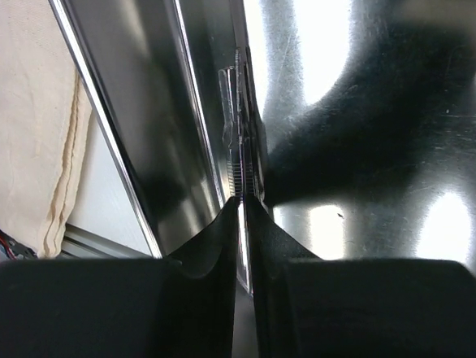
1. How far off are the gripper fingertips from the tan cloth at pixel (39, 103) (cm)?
15.2
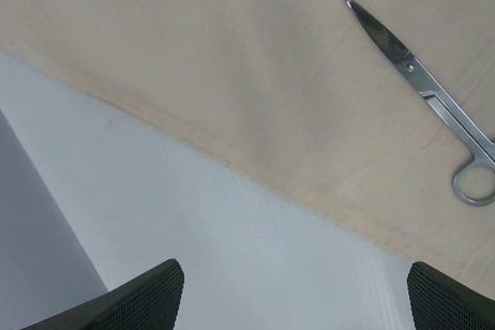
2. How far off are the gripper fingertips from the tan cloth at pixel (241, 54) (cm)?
12.9
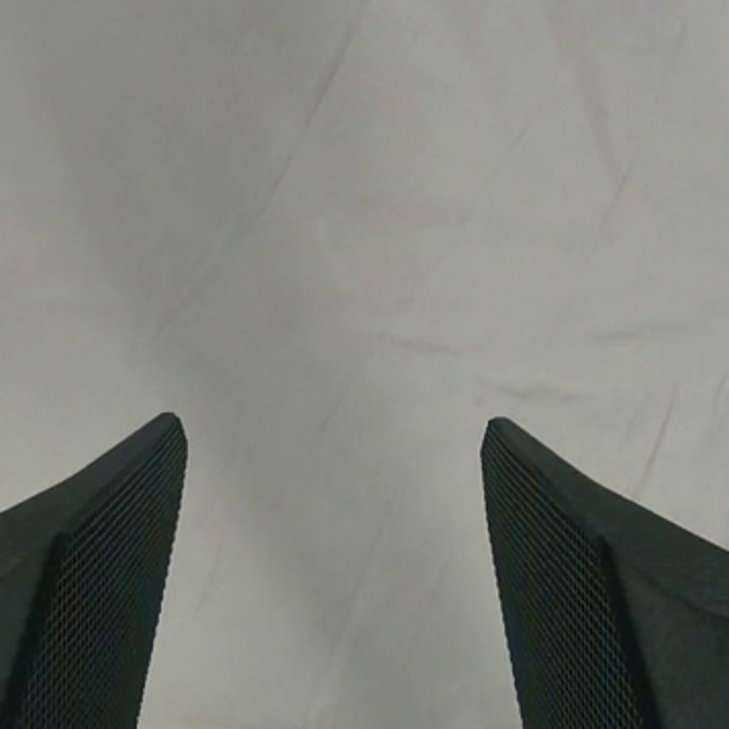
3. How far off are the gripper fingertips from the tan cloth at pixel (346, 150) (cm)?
19.7
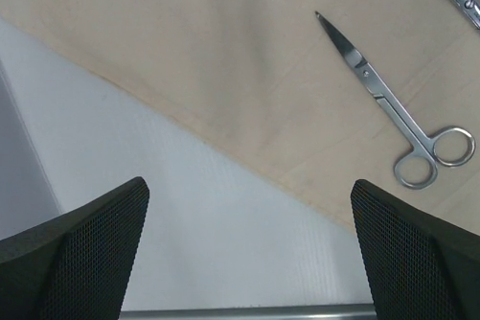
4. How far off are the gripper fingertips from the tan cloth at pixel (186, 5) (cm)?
13.8
